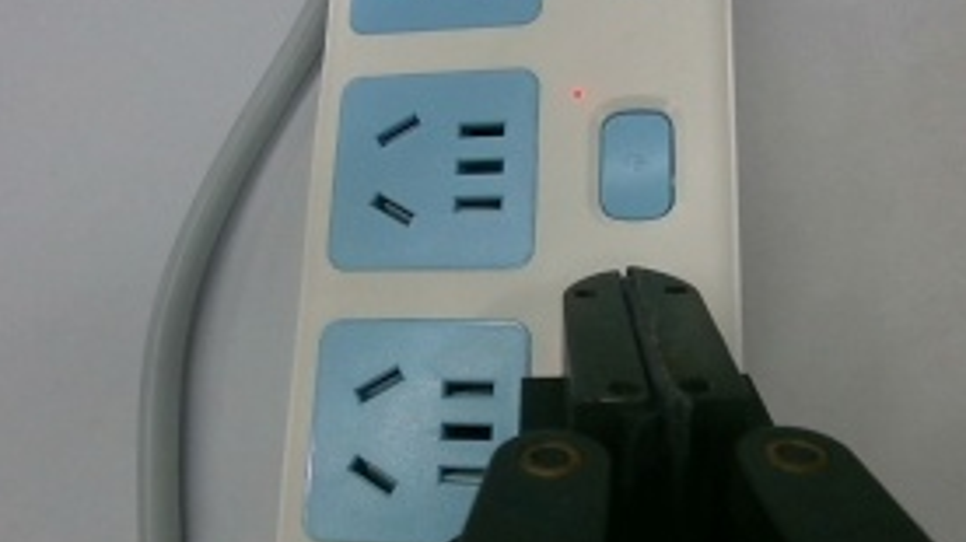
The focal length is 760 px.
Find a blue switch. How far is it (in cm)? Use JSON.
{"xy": [638, 194], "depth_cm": 12.1}
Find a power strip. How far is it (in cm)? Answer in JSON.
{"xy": [523, 159], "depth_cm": 12.4}
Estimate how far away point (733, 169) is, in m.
0.121
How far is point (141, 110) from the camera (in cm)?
17.3
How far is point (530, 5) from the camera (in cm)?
13.0
